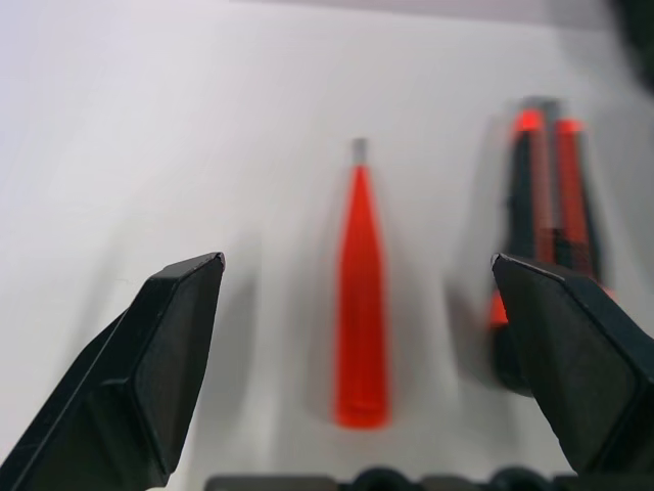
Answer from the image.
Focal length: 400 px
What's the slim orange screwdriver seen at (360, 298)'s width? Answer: 0.6in
